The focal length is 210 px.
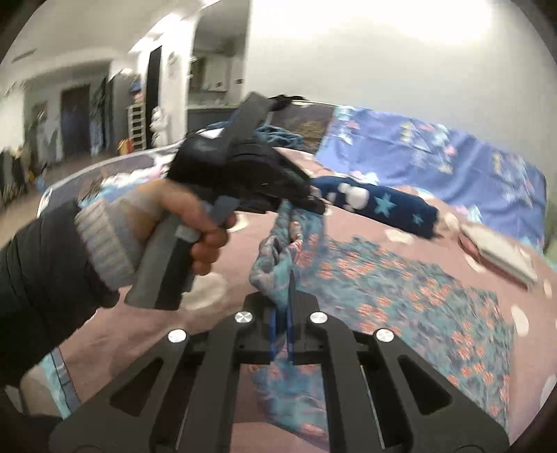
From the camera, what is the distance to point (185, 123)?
2.678 metres

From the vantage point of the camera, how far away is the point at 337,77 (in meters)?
1.222

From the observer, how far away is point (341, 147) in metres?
1.091

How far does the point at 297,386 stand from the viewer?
14.3cm

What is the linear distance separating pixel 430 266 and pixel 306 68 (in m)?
1.616

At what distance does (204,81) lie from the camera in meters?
3.360

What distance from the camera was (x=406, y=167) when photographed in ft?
3.055

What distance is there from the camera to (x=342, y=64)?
1.167 metres

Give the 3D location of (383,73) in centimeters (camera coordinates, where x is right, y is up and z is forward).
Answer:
(68.5, 94.8, 102.8)

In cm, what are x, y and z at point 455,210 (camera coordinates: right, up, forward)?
(64.8, 3.6, 58.5)

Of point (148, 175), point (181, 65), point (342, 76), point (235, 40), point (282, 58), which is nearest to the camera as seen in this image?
point (148, 175)

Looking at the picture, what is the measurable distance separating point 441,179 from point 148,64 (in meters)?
4.279

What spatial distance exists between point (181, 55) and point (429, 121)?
325.1cm

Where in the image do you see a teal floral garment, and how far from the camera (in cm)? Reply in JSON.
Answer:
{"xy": [400, 296], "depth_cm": 24.3}

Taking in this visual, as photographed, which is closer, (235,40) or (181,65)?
(181,65)

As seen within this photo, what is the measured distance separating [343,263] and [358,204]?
0.872ft

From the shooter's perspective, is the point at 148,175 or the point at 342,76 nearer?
the point at 148,175

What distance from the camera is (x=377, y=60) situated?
1014 mm

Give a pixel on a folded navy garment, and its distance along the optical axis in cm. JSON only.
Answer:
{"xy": [376, 206], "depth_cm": 48.4}
